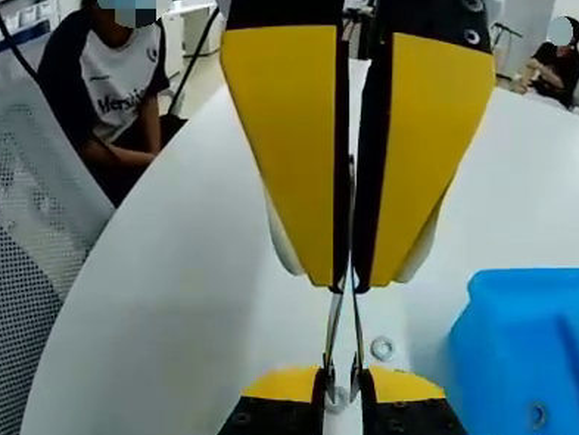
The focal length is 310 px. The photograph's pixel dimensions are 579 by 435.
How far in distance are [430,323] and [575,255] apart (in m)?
0.186

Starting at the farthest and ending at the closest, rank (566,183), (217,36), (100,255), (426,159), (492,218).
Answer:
(217,36) → (566,183) → (492,218) → (100,255) → (426,159)

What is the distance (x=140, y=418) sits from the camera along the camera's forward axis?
131mm

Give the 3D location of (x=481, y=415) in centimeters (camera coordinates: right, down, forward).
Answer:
(8.7, 9.6, 10.7)

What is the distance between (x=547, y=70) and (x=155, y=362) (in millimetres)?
2424

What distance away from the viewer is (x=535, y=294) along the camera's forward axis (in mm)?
138

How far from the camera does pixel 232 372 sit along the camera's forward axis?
0.155 metres

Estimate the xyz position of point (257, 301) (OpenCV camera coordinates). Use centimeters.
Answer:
(-2.1, 5.2, 19.0)

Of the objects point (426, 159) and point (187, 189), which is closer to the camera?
point (426, 159)

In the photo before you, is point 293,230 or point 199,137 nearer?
point 293,230

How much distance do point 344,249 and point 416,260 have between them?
0.014m

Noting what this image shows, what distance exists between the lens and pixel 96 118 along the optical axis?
0.633 metres

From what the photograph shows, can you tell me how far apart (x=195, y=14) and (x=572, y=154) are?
414.3 centimetres

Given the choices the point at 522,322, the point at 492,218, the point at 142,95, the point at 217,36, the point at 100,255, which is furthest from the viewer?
the point at 217,36

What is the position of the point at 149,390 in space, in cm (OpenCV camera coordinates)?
(-8.4, 9.4, 14.5)

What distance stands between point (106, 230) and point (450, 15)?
0.911 feet

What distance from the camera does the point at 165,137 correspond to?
0.867 metres

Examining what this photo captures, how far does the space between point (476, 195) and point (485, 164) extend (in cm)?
7.8

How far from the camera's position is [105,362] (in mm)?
155

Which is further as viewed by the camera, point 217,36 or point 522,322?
point 217,36

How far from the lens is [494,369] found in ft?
0.341

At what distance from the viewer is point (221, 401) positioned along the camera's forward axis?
14.2 cm

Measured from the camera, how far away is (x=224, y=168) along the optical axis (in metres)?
0.303
